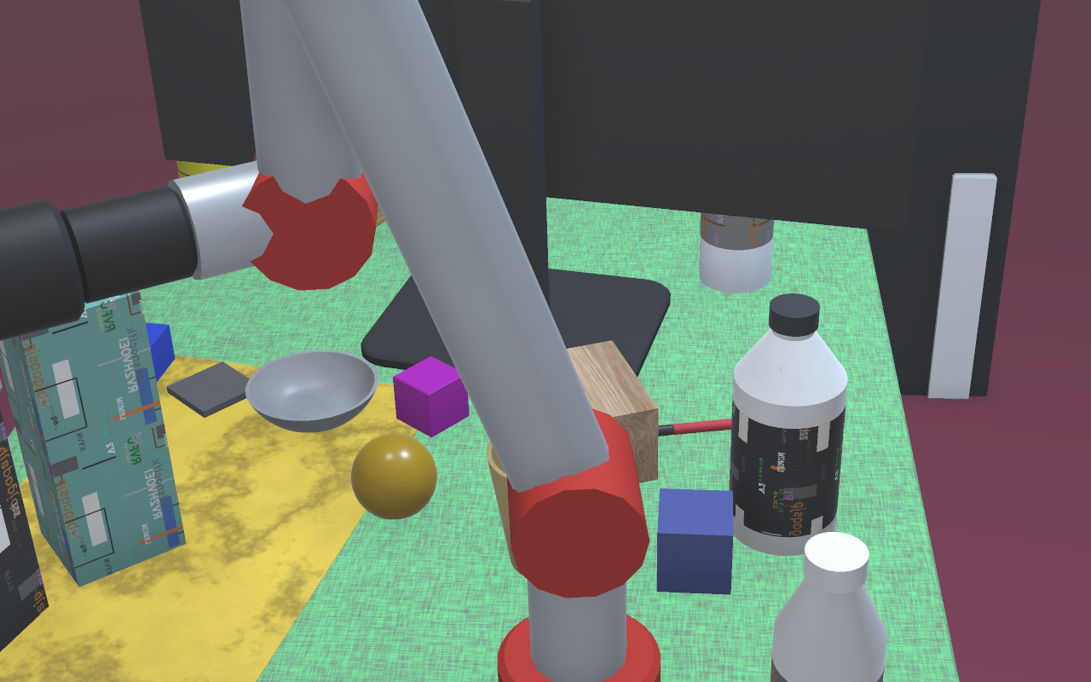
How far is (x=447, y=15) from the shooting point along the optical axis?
1.130 meters

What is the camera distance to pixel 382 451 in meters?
1.011

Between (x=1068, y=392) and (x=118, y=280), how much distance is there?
2.084m

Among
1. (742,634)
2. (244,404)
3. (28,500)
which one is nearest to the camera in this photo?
(742,634)

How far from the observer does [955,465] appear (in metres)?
2.395

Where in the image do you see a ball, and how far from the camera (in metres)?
(394, 476), 1.004 metres

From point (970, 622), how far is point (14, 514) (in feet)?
4.863

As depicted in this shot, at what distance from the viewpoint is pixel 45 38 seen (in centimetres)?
418.4

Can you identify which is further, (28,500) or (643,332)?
(643,332)

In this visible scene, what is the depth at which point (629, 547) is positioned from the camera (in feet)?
2.588

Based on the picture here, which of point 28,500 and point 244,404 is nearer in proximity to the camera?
point 28,500

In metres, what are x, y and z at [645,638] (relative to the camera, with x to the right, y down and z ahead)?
(0.056, 0.167, 0.881)

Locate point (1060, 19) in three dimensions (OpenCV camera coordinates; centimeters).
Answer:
(134.5, -84.0, 408.7)

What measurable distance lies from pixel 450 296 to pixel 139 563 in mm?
392

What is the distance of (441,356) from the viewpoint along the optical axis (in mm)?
1198

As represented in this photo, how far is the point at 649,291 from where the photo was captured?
1.276m

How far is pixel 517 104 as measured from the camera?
112.0 centimetres

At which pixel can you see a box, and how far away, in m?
(95, 439), 0.949 m

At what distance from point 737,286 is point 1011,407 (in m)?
1.383
